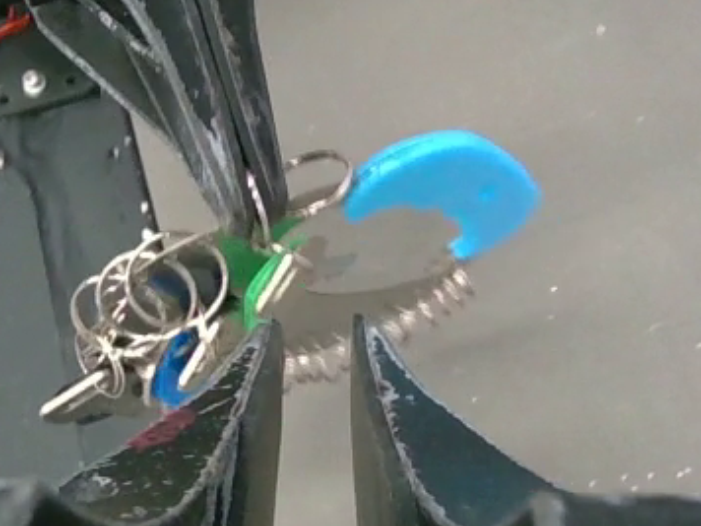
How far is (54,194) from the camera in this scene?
42.9cm

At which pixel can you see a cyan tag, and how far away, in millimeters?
(446,190), 191 millimeters

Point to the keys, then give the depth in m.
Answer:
[164,328], 0.180 m

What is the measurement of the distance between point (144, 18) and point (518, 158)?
32.5 cm

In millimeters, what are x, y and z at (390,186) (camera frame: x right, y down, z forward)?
(9, -18, 181)

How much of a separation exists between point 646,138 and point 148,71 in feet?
1.14

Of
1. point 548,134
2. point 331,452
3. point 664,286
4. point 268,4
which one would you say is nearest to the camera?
point 331,452

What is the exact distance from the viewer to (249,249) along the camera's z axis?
17.1 centimetres

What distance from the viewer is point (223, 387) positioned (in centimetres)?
10.7

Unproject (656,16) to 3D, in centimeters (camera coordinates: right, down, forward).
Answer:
(18.7, -15.0, 46.6)

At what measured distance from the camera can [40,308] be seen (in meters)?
0.41

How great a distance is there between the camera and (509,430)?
0.39 m

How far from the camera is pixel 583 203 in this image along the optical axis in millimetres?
426

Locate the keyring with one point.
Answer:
[314, 174]

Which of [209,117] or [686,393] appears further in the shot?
[686,393]

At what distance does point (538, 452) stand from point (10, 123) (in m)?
0.34

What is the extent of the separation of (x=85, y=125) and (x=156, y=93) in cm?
29.8

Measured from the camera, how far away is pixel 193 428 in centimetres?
9.3

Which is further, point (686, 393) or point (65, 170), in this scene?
point (65, 170)

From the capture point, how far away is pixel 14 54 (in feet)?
1.49
